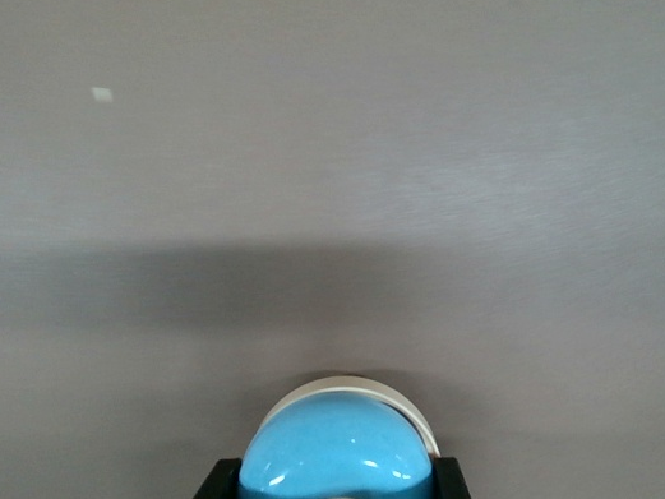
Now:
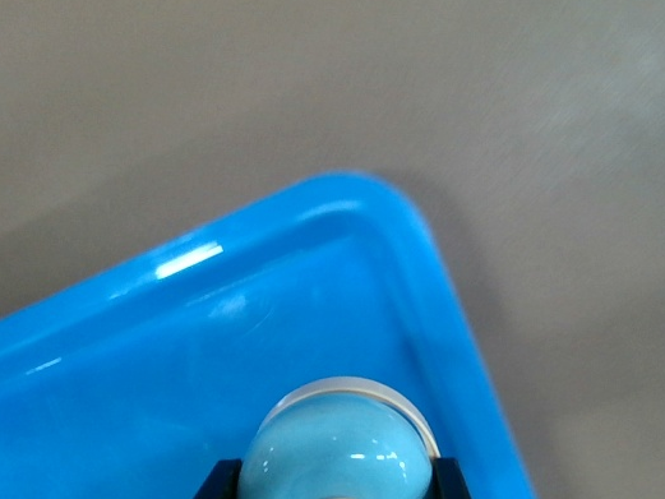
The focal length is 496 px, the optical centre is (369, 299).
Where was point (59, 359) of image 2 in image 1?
out of view
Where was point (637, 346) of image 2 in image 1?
out of view
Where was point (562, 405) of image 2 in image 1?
out of view
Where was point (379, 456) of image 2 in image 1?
moved
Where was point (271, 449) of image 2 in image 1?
moved
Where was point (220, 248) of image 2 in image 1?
out of view
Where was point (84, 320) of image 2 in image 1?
out of view
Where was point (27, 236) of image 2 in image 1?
out of view
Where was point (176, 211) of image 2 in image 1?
out of view
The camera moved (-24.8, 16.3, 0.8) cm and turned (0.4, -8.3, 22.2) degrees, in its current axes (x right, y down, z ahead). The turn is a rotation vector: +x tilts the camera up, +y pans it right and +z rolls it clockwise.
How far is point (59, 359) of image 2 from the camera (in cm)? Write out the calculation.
Match in image 1: out of view, so can't triangulate
Depth ≈ 23.9 cm
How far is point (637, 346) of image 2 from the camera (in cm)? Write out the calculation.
Match in image 1: out of view, so can't triangulate
Depth ≈ 20.7 cm
